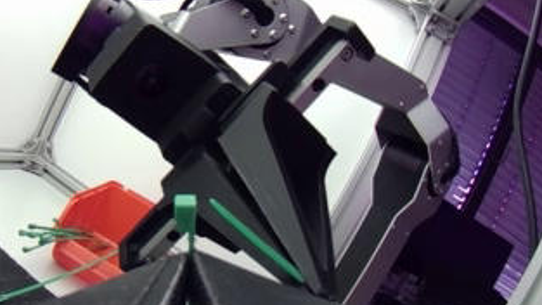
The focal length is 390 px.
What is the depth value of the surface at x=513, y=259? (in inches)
~91.9 in
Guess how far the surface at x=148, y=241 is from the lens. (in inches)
~7.3 in
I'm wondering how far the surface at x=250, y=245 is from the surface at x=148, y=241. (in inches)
~3.1 in
